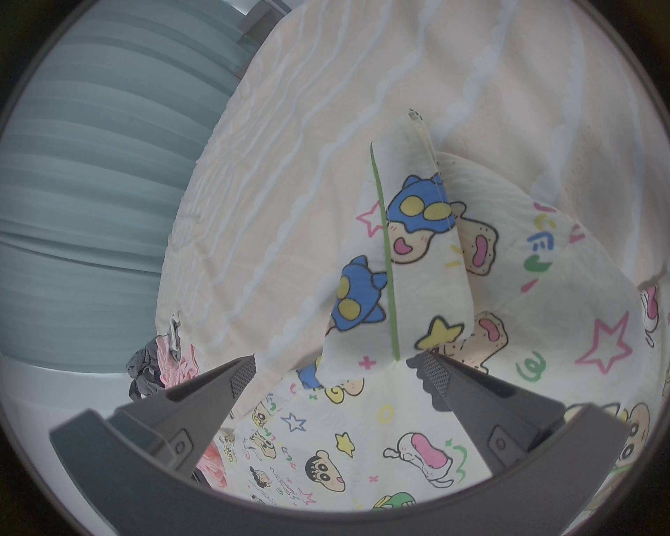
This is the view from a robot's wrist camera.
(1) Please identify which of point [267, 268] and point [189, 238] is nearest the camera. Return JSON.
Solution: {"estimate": "point [267, 268]"}
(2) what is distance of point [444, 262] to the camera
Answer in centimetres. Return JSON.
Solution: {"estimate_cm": 7.8}
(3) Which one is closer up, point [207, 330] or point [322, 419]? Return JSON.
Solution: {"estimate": "point [322, 419]"}
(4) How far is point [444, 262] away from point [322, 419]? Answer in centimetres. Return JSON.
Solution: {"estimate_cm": 14.8}
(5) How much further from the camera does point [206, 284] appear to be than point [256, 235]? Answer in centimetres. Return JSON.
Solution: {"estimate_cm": 7.9}
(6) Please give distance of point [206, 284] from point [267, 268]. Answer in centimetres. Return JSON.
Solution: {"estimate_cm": 19.3}
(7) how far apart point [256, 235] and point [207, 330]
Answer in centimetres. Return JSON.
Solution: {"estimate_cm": 20.1}
